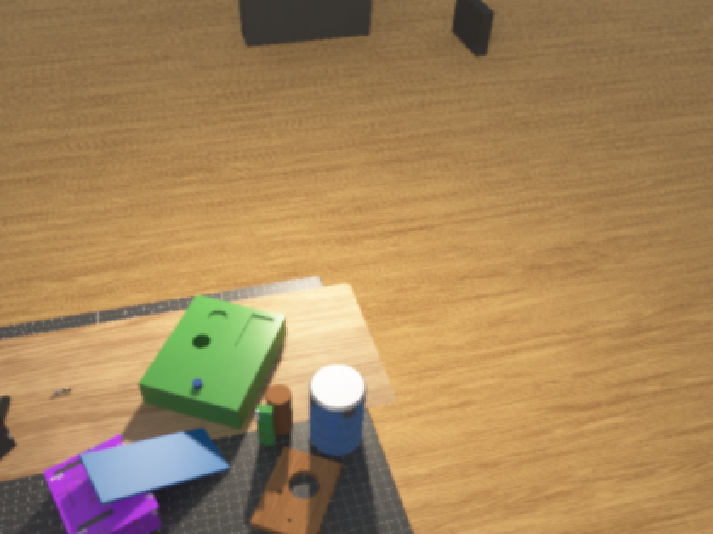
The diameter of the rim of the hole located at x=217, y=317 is 1.2 inches.
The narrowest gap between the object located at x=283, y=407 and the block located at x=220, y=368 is 1.3 inches.
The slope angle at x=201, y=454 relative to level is 23 degrees.
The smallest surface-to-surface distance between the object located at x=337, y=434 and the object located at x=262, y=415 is 1.9 inches.
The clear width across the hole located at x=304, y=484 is 1.6 inches.
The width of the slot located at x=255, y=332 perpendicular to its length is 1.5 inches.
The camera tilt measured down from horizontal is 41 degrees.
